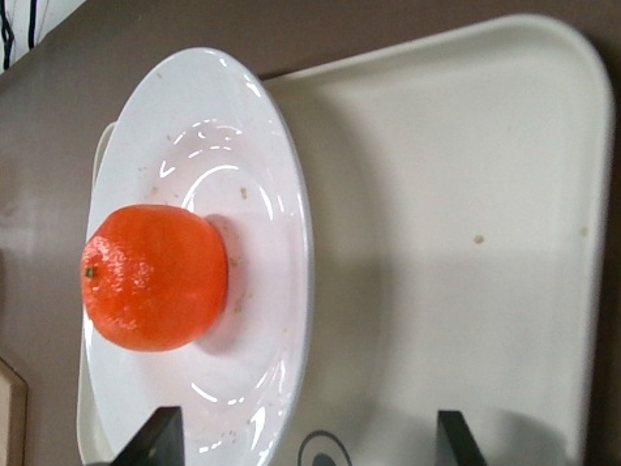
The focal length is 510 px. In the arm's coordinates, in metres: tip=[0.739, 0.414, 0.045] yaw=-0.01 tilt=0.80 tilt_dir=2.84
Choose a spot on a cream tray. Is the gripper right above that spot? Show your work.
Cream tray: at (474, 189)
Where the gripper would land: (382, 408)
Error right in the image ~ 0.040 m
Error up in the image ~ 0.077 m
Image right, in the arm's axes = (cos(yaw), sin(yaw)) = (cos(-0.01), sin(-0.01)) = (1.000, -0.010)
Image up, in the arm's axes = (-sin(yaw), cos(yaw)) = (0.010, 1.000)
Move = error right * image right + error up * image up = 0.040 * (1.000, -0.010) + 0.077 * (0.010, 1.000) = (0.041, 0.077) m
New position = tip + move = (0.739, 0.414) + (0.041, 0.077) = (0.780, 0.491) m
Length of the move = sqrt(0.041**2 + 0.077**2) = 0.087 m
Lined up (within 0.02 m)? 0.087 >= 0.02, so no
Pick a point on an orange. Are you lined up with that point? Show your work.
Orange: at (154, 277)
Where the gripper would land: (382, 408)
Error right in the image ~ -0.094 m
Error up in the image ~ 0.050 m
Image right, in the arm's axes = (cos(yaw), sin(yaw)) = (cos(-0.01), sin(-0.01)) = (1.000, -0.010)
Image up, in the arm's axes = (-sin(yaw), cos(yaw)) = (0.010, 1.000)
Move = error right * image right + error up * image up = -0.094 * (1.000, -0.010) + 0.050 * (0.010, 1.000) = (-0.093, 0.051) m
New position = tip + move = (0.739, 0.414) + (-0.093, 0.051) = (0.646, 0.465) m
Length of the move = sqrt((-0.093)**2 + 0.051**2) = 0.106 m
Lined up (within 0.02 m)? 0.106 >= 0.02, so no
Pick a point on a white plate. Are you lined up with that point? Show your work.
White plate: at (206, 149)
Where the gripper would land: (382, 408)
Error right in the image ~ -0.107 m
Error up in the image ~ 0.118 m
Image right, in the arm's axes = (cos(yaw), sin(yaw)) = (cos(-0.01), sin(-0.01)) = (1.000, -0.010)
Image up, in the arm's axes = (-sin(yaw), cos(yaw)) = (0.010, 1.000)
Move = error right * image right + error up * image up = -0.107 * (1.000, -0.010) + 0.118 * (0.010, 1.000) = (-0.106, 0.119) m
New position = tip + move = (0.739, 0.414) + (-0.106, 0.119) = (0.633, 0.533) m
Length of the move = sqrt((-0.106)**2 + 0.119**2) = 0.159 m
Lined up (within 0.02 m)? 0.159 >= 0.02, so no
